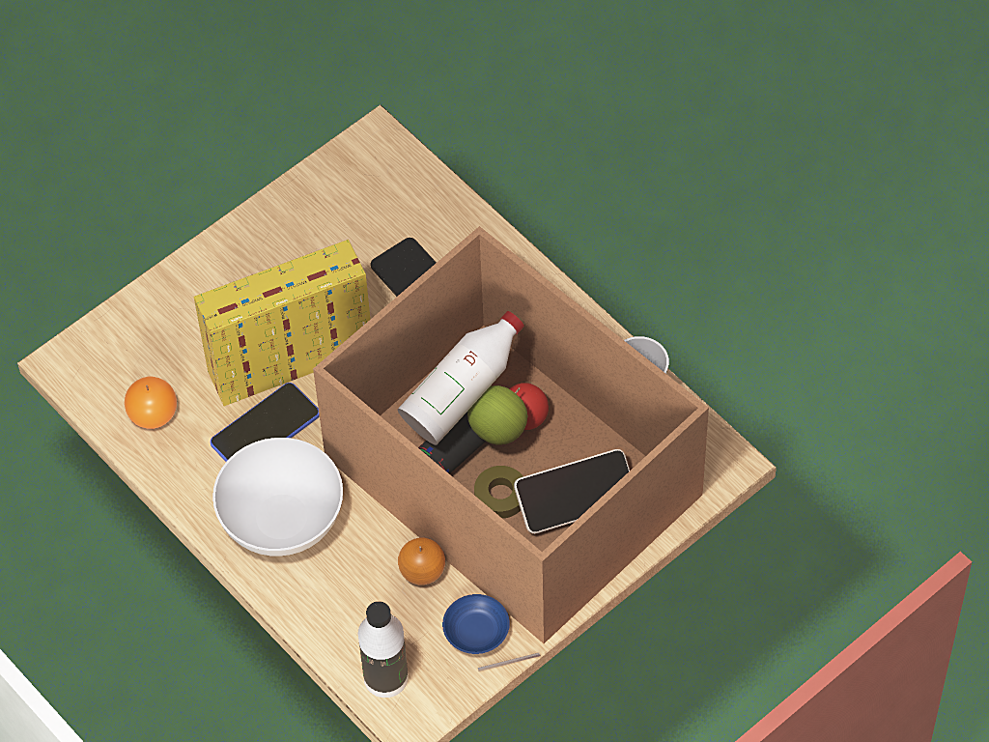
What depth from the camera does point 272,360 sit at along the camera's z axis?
4.10m

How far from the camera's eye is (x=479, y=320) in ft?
13.70

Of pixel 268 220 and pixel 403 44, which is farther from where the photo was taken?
pixel 403 44

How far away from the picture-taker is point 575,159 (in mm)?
5166

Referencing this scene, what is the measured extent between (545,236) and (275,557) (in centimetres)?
122.0

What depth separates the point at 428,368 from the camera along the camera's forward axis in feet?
13.61

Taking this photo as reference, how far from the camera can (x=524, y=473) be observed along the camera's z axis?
4073 millimetres

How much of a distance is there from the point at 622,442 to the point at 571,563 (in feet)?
0.99

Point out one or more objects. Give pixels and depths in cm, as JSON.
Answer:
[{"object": "phone", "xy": [268, 420], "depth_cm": 411.9}]

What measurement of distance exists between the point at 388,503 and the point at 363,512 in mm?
41

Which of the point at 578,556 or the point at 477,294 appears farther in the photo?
the point at 477,294

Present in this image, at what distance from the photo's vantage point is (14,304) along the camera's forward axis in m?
5.04

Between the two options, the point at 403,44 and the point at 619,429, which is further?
the point at 403,44

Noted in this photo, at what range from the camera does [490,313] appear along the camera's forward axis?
415.5 cm

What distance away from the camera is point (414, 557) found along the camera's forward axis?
3.95 m

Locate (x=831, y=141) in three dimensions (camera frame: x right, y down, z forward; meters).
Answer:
(0.561, -0.382, 5.174)

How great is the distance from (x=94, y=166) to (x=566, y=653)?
1200 mm

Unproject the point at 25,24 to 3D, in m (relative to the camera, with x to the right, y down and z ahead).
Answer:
(-0.807, -0.596, 5.342)
